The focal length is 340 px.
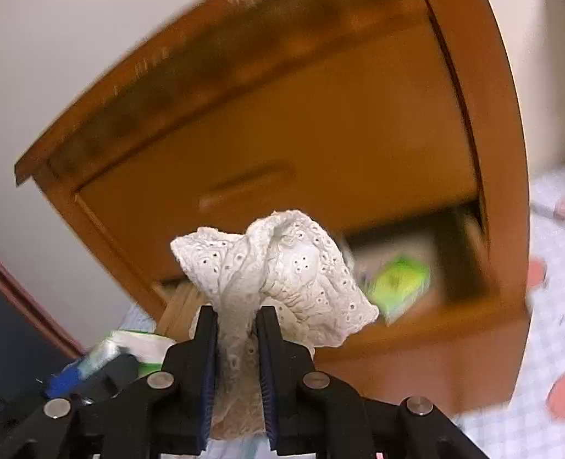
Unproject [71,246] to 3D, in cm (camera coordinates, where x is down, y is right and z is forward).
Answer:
(6.3, -73.8, 101.7)

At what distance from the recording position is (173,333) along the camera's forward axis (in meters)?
0.385

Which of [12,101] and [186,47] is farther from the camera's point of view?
[12,101]

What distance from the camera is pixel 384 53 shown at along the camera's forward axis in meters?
0.200

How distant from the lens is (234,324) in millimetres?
118

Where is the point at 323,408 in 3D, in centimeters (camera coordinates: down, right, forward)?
(4.1, 1.1, 7.0)

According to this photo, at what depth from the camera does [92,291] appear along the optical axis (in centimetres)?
115.9

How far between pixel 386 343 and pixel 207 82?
0.221 meters

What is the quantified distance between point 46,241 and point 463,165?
1278mm

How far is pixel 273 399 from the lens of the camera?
7.4 cm

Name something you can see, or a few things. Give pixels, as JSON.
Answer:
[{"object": "limp lace cloth", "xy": [277, 279]}]

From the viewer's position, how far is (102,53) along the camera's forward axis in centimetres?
62.1

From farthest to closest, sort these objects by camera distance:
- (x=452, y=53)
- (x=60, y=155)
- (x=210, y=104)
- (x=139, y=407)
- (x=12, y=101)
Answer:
(x=12, y=101)
(x=60, y=155)
(x=210, y=104)
(x=452, y=53)
(x=139, y=407)

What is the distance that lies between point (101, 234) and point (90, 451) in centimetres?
33.7

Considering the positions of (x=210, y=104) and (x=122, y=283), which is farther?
(x=122, y=283)

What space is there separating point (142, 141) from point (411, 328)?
0.843ft

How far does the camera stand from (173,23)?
0.597 ft

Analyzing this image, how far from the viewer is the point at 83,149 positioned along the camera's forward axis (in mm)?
279
